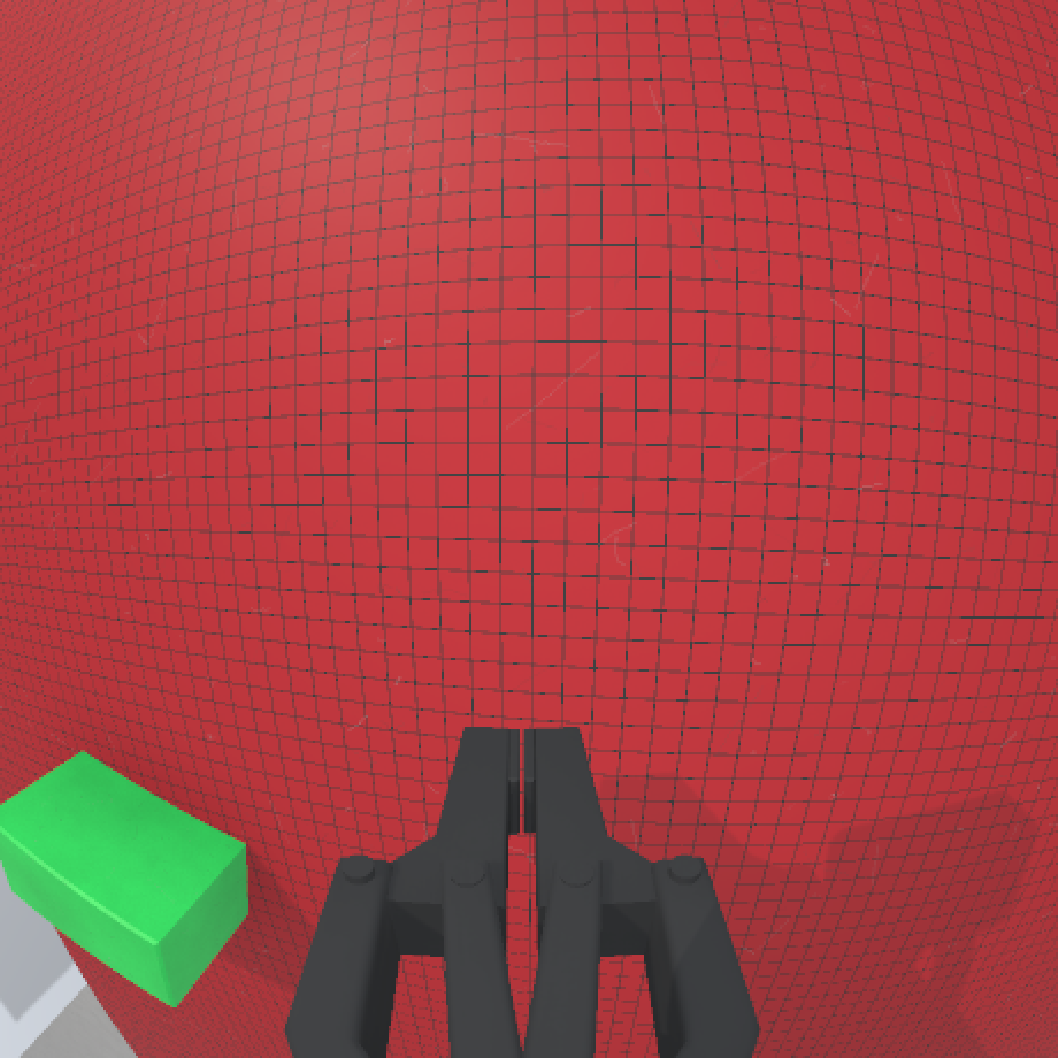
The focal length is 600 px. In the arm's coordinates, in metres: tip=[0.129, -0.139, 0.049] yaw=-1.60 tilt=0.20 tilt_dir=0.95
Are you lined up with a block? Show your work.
Block: pixel (123, 872)
Going straight down, the gripper lands at: (547, 675)
Error right in the picture ≈ -0.135 m
Error up in the picture ≈ -0.074 m
Picture right, in the arm's axes = (cos(yaw), sin(yaw)) = (cos(-1.60), sin(-1.60)) = (-0.029, -1.000)
Picture up, in the arm's axes = (-sin(yaw), cos(yaw)) = (1.000, -0.029)
Move = error right × picture right + error up × picture up = -0.135 × (-0.029, -1.000) + (-0.074) × (1.000, -0.029) = (-0.070, 0.137) m
Goal = tip + move = (0.129, -0.139) + (-0.070, 0.137) = (0.059, -0.002) m
Length of the move = √((-0.070)² + 0.137²) = 0.154 m
Lined up (within 0.02 m)? 0.154 ≥ 0.02, so no
